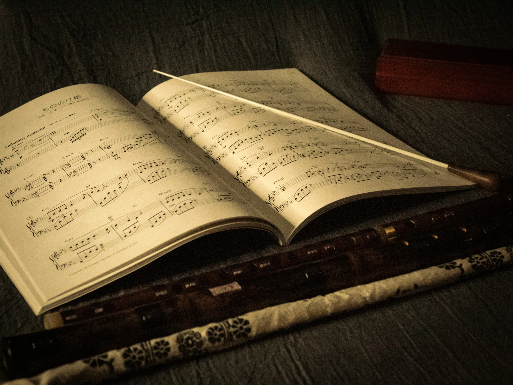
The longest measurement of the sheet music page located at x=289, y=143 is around 290mm.
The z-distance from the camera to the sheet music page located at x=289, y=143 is 587mm.
